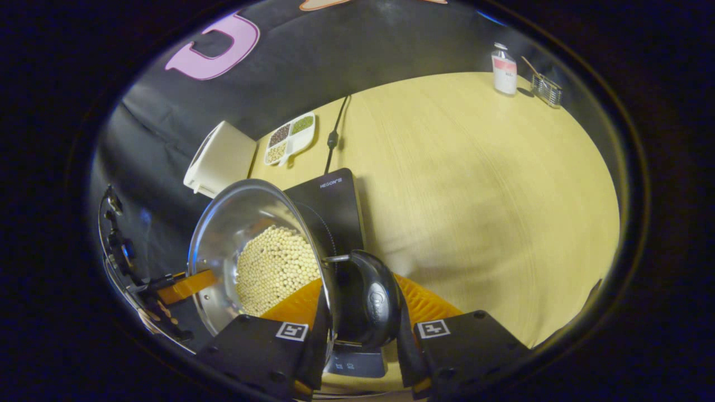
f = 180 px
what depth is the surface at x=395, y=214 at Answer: Roughly 25.0 centimeters from the viewpoint.
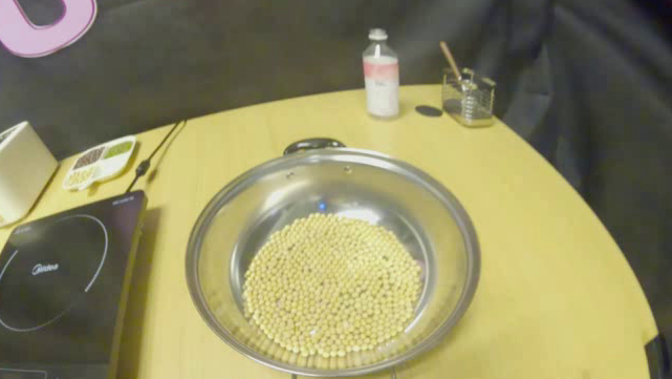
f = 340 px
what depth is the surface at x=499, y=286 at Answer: Roughly 33.5 centimeters from the viewpoint.
